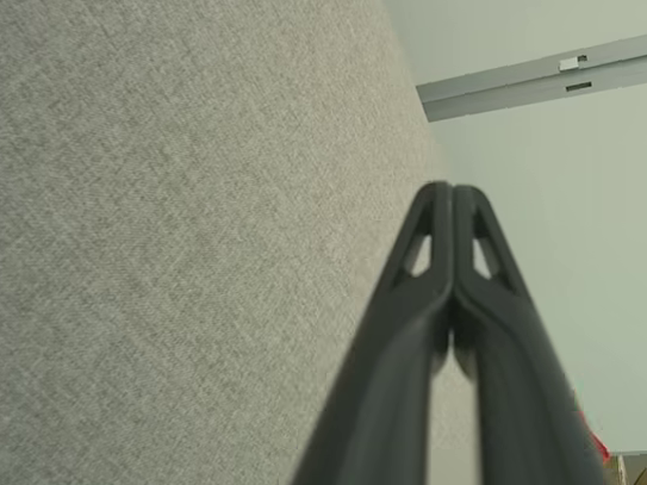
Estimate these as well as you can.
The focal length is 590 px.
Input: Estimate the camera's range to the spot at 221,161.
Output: 21.6 cm
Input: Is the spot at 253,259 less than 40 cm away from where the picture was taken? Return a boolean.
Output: True
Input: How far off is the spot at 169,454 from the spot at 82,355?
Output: 4.4 cm
